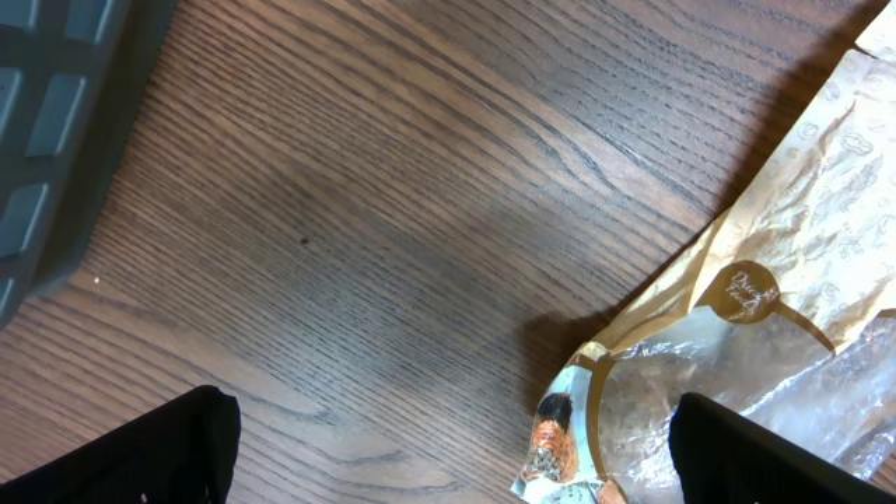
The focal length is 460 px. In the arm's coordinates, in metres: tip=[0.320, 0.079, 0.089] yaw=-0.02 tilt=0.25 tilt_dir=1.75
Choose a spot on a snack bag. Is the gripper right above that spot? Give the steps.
Snack bag: pixel (758, 328)
Where the gripper would land: (460, 284)
Gap right in the image ≈ 0.106 m
Gap up in the image ≈ -0.006 m
Image right, in the arm's axes = (cos(yaw), sin(yaw)) = (cos(-0.02), sin(-0.02)) = (1.000, -0.020)
Image up, in the arm's axes = (-sin(yaw), cos(yaw)) = (0.020, 1.000)
Move = gap right × image right + gap up × image up = 0.106 × (1.000, -0.020) + (-0.006) × (0.020, 1.000) = (0.106, -0.008) m
Goal = tip + move = (0.320, 0.079) + (0.106, -0.008) = (0.426, 0.071) m
Length of the move = √(0.106² + (-0.008)²) = 0.106 m
Lined up (within 0.02 m)? 0.106 ≥ 0.02, so no
